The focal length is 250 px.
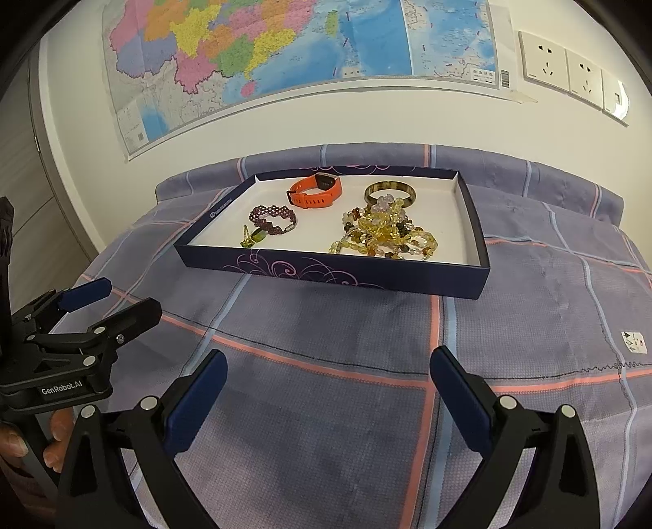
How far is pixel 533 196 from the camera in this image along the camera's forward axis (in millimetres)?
279

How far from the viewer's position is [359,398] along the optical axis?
0.129 m

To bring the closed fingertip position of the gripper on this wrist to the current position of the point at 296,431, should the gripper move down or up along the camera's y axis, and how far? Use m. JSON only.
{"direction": "down", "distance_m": 0.047}

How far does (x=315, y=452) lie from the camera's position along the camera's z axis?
10.9 centimetres

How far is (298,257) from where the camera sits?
18.8 cm

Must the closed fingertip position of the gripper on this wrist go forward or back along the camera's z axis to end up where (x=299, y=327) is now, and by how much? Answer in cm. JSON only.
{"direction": "forward", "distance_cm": 4.4}

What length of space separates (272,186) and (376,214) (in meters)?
0.202

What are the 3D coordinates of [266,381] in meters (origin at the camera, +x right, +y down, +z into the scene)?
(-0.038, 0.063, 0.145)

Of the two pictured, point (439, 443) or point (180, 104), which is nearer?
point (439, 443)

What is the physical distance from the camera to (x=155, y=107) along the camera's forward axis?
38.1 cm

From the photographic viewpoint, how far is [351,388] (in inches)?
5.30

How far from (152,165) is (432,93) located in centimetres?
68.8

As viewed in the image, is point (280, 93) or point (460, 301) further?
point (280, 93)

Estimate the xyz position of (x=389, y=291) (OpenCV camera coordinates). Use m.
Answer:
(0.046, 0.008, 0.183)

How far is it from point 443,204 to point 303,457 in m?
0.280

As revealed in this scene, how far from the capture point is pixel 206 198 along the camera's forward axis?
39.5 centimetres

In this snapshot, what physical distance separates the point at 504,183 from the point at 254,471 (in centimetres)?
44.4

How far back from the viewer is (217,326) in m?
0.185

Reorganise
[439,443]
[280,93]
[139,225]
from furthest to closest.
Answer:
[139,225] → [280,93] → [439,443]

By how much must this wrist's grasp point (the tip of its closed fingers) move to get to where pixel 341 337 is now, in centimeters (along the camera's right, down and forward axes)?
(0.8, 0.0, 3.3)

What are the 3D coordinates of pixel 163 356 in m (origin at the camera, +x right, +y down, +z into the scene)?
(-0.136, 0.062, 0.168)

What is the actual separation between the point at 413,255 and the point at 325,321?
9.7cm

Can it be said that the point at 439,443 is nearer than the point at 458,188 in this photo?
Yes

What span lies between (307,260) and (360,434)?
0.126m

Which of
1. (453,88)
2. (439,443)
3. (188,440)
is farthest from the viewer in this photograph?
(453,88)

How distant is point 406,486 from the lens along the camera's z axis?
8.7cm

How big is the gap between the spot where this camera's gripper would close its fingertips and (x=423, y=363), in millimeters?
59
